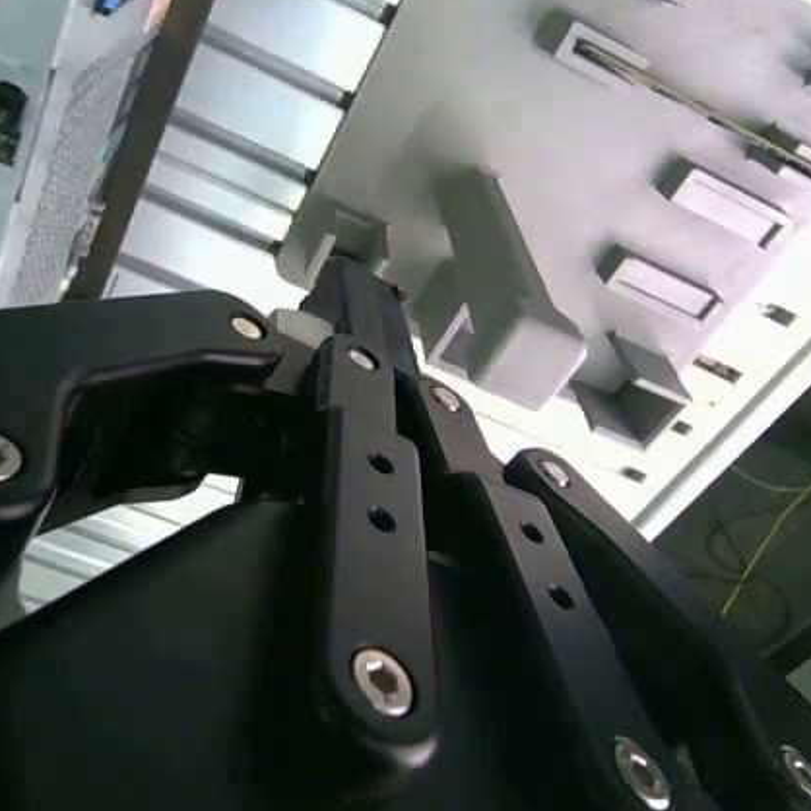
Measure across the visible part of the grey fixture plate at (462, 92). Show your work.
True span ≈ 20.3 cm
Opposite edges: (380, 49), (780, 248)
Span in pixels = √((780 − 380)² + (248 − 49)²) = 447 px
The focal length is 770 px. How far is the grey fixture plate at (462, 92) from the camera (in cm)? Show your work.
Depth = focal length × true span / span in pixels = 770 × 20.3 / 447 = 35.0 cm
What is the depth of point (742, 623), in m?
1.725
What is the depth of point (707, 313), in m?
0.368
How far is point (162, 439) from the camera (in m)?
0.109
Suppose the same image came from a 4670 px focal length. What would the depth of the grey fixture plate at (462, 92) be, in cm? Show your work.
Depth = focal length × true span / span in pixels = 4670 × 20.3 / 447 = 212.1 cm
